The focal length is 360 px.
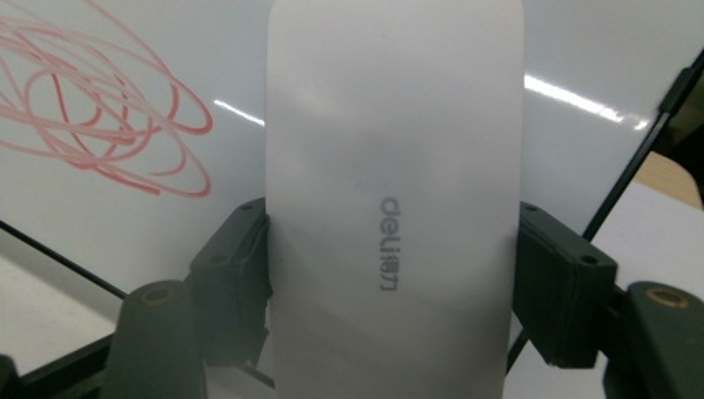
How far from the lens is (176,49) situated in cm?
12.4

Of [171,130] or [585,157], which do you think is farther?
[171,130]

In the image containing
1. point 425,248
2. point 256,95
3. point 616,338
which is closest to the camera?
point 616,338

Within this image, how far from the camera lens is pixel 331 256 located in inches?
3.38

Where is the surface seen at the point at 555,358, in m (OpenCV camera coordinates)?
(0.041, 0.032, 0.071)

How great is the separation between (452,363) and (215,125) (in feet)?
0.340

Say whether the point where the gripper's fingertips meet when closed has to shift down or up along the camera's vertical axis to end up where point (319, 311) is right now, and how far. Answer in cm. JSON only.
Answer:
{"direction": "down", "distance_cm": 2.1}

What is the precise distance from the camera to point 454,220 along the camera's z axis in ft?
0.273

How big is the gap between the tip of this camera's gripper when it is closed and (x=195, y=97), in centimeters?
7.6

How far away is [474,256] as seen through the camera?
84 mm

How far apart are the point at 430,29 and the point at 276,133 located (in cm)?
4.3

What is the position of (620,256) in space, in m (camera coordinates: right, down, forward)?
(0.185, 0.040, 0.246)

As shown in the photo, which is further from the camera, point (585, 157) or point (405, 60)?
point (585, 157)

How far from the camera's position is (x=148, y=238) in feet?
0.438

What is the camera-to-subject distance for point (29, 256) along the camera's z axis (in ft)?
0.542

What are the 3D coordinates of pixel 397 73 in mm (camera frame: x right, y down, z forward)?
(11, -29, 83)

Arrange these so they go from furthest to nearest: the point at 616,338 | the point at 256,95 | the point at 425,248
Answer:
1. the point at 256,95
2. the point at 425,248
3. the point at 616,338

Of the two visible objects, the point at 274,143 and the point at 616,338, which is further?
the point at 274,143

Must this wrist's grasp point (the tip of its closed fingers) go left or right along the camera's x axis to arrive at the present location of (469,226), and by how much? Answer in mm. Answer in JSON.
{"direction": "right", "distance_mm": 18}

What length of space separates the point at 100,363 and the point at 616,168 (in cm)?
13.1

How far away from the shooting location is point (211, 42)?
0.121 metres

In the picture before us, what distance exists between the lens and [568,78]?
0.334 ft

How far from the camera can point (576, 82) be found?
10.2 centimetres

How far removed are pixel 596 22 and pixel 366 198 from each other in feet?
0.271

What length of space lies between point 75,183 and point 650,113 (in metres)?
0.193

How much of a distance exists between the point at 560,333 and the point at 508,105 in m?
0.049

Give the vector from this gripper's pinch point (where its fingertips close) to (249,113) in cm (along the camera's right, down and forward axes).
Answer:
(-4.3, -3.5, 0.9)
